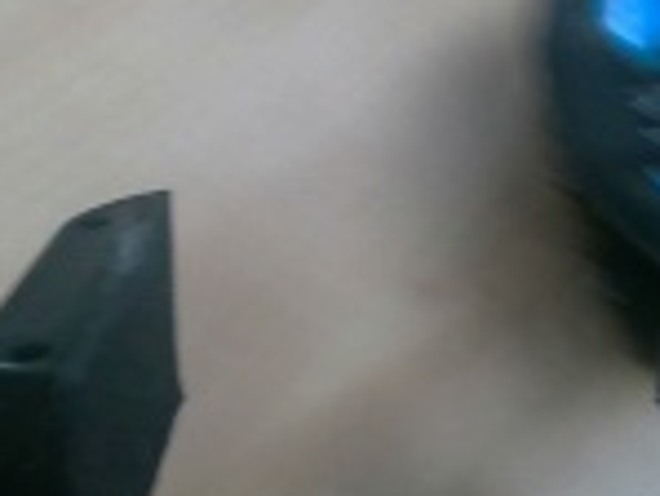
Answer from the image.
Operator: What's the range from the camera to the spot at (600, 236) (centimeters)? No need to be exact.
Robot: 15 cm
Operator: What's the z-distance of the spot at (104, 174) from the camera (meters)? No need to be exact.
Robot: 0.15 m
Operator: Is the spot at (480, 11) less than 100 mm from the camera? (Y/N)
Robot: N
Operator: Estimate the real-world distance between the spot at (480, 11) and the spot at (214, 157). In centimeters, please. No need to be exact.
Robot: 6 cm
